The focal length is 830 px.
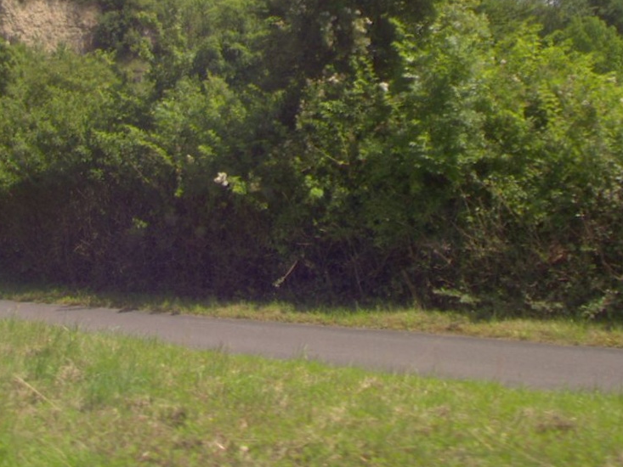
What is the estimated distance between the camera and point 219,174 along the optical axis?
1286 cm

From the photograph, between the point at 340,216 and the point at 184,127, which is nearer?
the point at 340,216

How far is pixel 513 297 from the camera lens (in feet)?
39.7

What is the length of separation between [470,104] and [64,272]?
26.1ft

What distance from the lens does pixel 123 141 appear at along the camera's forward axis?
13840mm

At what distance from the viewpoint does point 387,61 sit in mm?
14449

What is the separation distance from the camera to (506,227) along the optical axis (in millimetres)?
12010

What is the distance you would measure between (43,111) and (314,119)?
574cm

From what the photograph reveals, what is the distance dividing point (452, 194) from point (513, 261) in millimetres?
1147

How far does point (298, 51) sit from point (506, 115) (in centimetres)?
323

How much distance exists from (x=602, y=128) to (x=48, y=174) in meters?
9.18

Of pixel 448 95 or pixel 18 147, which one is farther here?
pixel 18 147

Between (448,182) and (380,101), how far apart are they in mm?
1693

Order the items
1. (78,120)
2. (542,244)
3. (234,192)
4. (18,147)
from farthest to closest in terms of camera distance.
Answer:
(18,147), (78,120), (234,192), (542,244)

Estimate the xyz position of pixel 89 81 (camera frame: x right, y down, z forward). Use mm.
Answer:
(-4243, -2783, 15512)

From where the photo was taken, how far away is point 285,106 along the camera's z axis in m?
14.7

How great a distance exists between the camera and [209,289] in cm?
1342

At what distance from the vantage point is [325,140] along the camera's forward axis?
13.0 m

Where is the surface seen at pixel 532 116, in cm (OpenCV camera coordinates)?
(307, -162, 1263)

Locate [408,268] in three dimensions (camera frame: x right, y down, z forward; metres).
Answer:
(1.36, 0.48, 12.93)

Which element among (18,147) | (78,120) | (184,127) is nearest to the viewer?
(184,127)

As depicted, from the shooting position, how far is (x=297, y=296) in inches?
504
